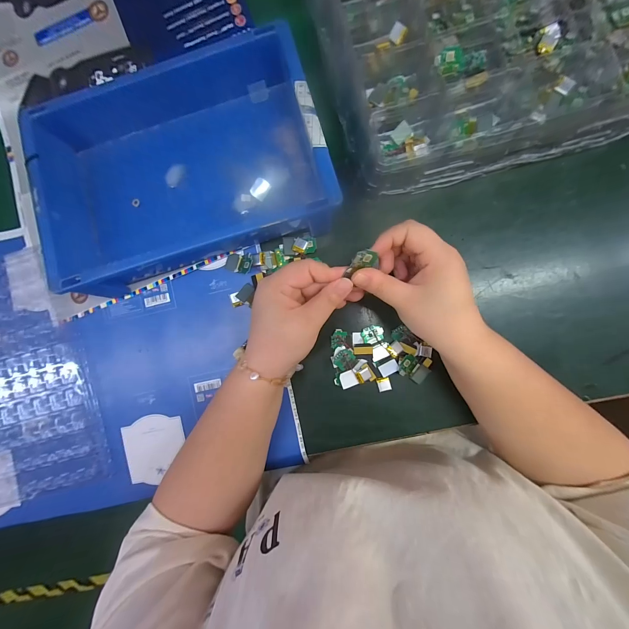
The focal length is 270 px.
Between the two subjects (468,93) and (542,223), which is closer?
(468,93)

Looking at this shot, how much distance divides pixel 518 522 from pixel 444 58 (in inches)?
15.90

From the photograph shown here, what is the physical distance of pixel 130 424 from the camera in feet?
1.098

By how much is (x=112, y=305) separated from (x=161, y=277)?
7.4 centimetres

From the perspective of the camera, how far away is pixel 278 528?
214 mm

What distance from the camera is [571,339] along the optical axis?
1.021 ft

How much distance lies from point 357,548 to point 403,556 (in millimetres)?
31

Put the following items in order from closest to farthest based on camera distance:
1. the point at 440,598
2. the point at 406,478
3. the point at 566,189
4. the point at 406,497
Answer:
the point at 440,598
the point at 406,497
the point at 406,478
the point at 566,189

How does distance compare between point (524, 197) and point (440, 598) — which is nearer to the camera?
point (440, 598)

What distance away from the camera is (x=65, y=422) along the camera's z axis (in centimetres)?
33.7

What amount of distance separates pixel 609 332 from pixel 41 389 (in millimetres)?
681

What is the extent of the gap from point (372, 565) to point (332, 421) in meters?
0.144

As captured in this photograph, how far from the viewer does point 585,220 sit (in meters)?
0.308

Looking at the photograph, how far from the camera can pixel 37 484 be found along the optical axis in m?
0.334

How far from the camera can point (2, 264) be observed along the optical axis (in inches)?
13.57

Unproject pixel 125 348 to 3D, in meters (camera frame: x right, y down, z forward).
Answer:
(-0.232, 0.042, 0.334)

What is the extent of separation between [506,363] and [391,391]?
0.119 m

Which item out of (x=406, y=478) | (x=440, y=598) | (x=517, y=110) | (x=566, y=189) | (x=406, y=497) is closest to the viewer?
(x=440, y=598)

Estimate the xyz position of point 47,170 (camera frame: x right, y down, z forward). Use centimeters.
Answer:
(-29.2, -15.7, 29.7)

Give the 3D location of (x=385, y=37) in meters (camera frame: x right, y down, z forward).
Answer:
(0.074, -0.292, 0.287)

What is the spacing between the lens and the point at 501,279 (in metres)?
0.312

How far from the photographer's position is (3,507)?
0.345m
